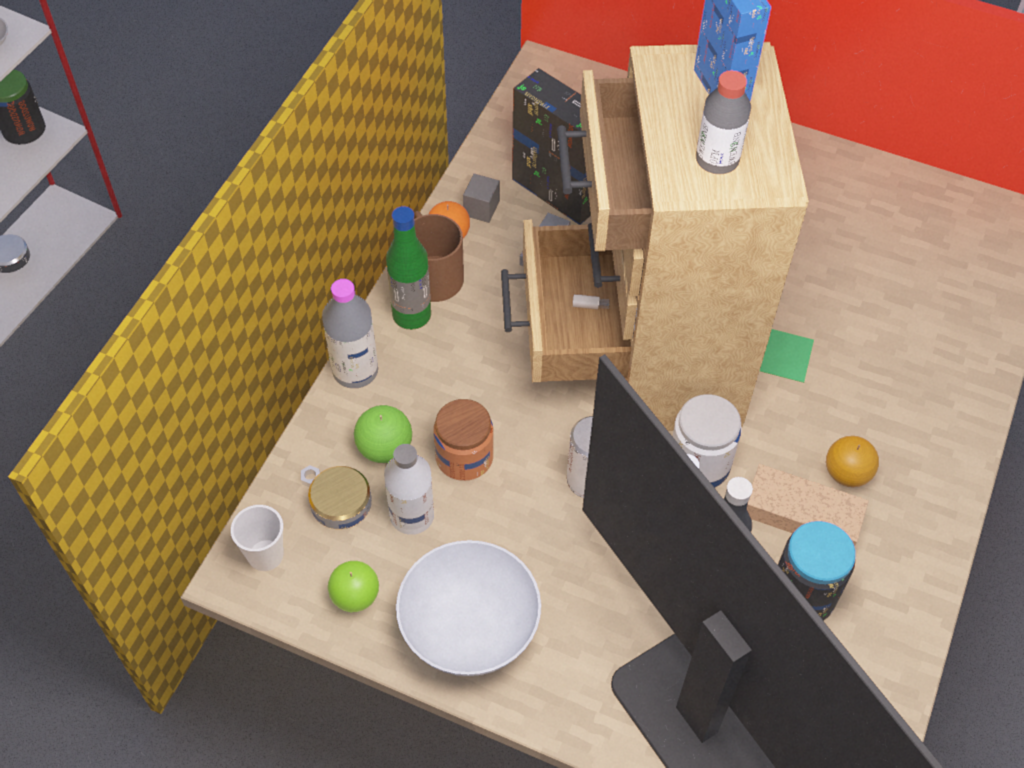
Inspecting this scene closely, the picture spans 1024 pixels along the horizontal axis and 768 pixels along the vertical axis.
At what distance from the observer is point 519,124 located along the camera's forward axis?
2.10m

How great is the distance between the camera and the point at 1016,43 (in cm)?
199.3

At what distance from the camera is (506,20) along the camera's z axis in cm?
333.2

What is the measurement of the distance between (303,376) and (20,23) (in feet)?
2.82

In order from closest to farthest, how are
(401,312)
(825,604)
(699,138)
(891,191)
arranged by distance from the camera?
(699,138), (825,604), (401,312), (891,191)

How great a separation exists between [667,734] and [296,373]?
3.339ft

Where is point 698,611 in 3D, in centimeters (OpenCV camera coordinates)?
(21.6, 26.3, 156.8)

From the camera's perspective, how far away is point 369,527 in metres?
1.87

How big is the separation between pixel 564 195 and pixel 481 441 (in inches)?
19.57

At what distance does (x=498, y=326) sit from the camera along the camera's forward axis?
6.742 feet

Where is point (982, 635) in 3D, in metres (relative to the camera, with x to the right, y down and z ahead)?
(0.852, 0.455, 2.457)

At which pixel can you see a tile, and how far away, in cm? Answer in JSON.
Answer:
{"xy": [787, 355], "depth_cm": 202.8}

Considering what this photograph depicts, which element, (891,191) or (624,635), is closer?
(624,635)

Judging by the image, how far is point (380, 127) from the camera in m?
2.37

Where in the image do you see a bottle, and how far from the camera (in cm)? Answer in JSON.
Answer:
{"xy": [409, 491], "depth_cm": 176.2}

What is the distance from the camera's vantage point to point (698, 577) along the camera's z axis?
4.982 ft

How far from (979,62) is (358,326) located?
101.7 cm

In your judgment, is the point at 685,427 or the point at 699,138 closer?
the point at 699,138

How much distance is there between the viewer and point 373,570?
5.850 feet
